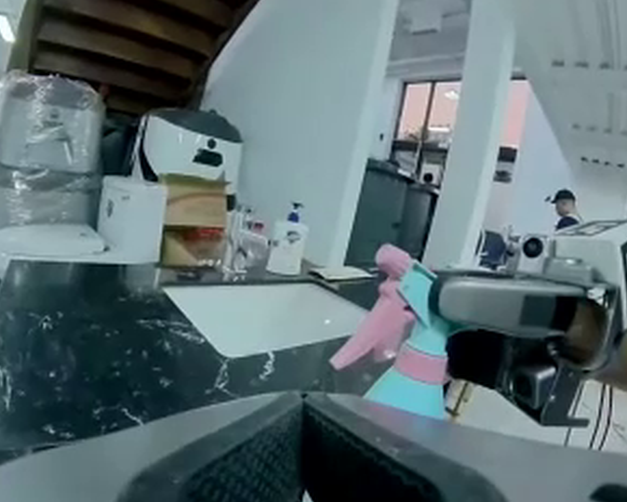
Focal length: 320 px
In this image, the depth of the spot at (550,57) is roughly 2.438 m.
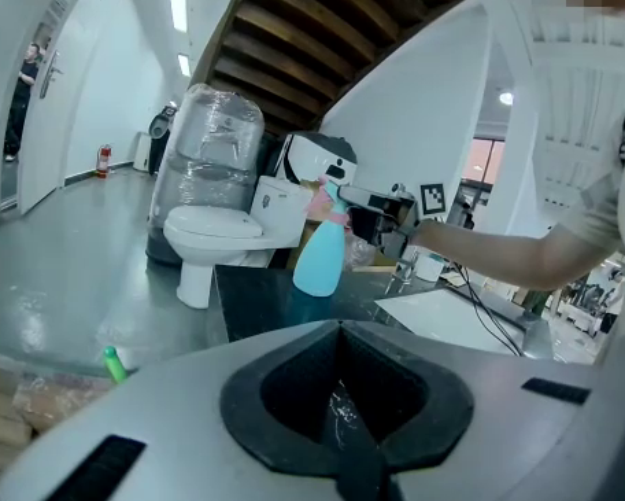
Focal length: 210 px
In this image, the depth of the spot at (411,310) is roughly 0.418 m.
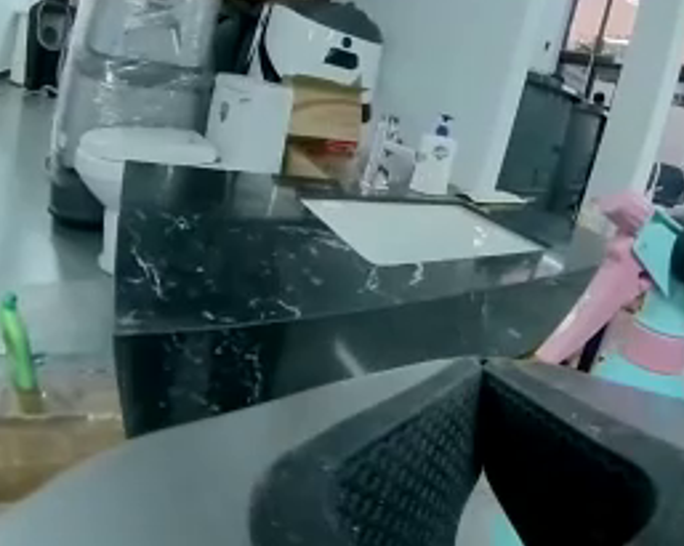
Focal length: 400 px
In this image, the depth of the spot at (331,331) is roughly 0.400 m.
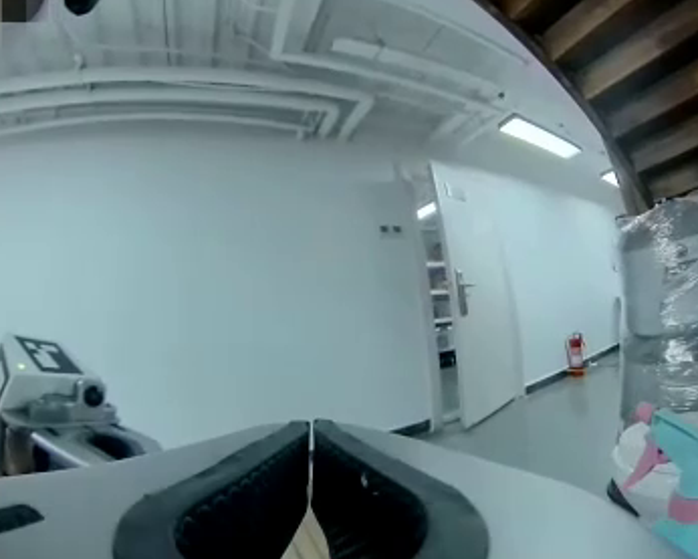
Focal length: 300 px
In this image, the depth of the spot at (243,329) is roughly 1.687 m.
